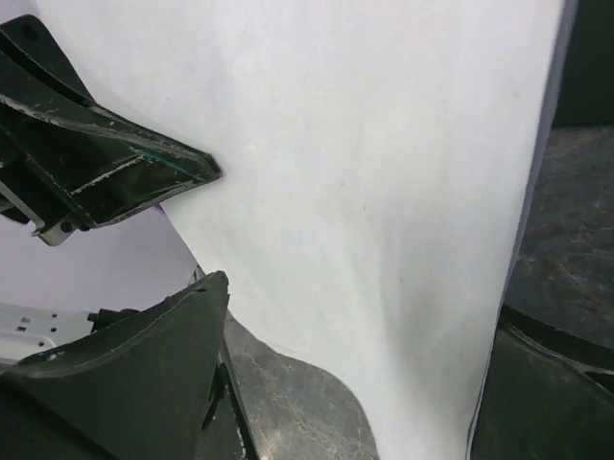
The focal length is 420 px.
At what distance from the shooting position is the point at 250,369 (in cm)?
44.6

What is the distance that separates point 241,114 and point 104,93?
0.248 ft

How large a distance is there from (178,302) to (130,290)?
2.590 feet

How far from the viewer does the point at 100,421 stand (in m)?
0.072

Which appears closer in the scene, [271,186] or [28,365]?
[28,365]

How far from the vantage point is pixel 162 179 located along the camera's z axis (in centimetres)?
21.4

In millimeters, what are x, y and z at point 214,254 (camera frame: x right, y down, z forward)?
(-55, 15, 251)

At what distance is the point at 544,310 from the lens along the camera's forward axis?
18.5cm

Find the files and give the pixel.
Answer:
[360, 163]

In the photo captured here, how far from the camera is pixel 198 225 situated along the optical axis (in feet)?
0.796

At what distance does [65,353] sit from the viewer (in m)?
0.081

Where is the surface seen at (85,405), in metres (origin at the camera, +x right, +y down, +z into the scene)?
(-0.035, 0.028, 0.068)

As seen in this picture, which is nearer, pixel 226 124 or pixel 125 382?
pixel 125 382

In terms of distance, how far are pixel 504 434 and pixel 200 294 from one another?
0.086 m

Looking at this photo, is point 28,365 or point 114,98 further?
point 114,98

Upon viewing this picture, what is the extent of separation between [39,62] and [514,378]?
23.8cm

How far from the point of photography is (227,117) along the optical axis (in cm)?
18.8

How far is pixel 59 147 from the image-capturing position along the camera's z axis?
0.216 m
